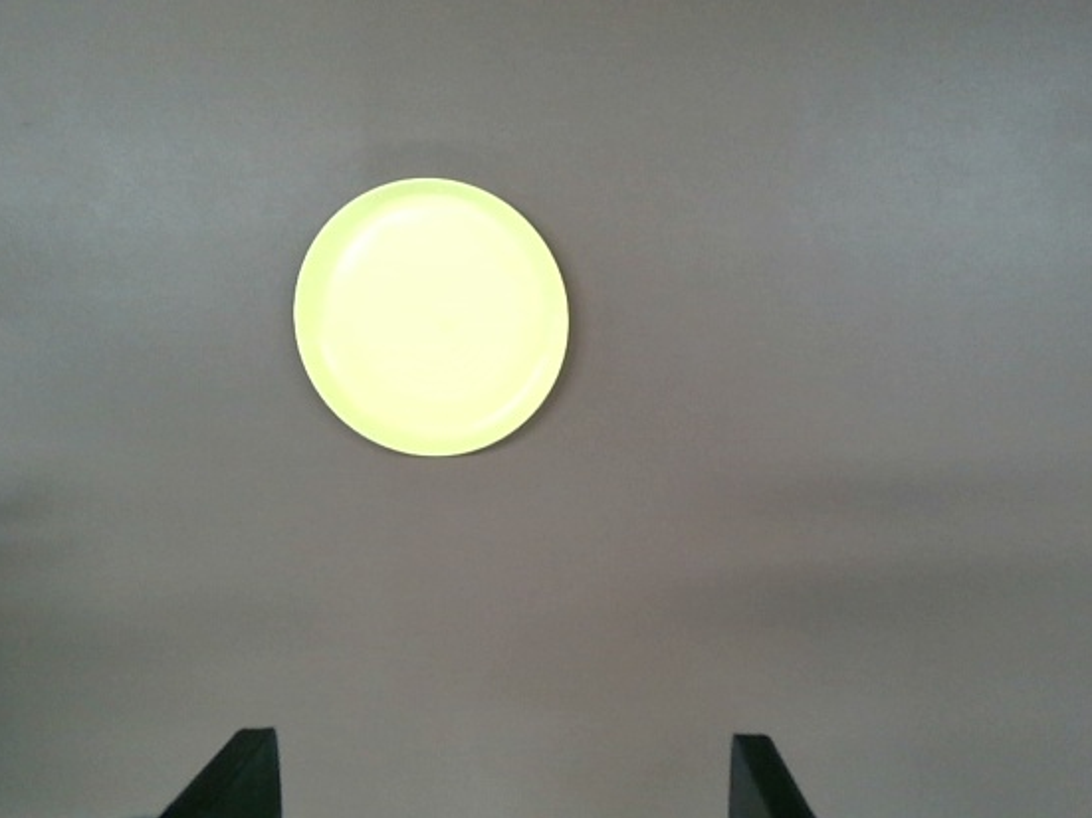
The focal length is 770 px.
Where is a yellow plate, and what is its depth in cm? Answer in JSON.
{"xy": [429, 294], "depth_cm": 52.9}
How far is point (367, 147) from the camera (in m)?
0.512
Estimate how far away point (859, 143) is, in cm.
51.8
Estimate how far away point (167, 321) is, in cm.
53.3
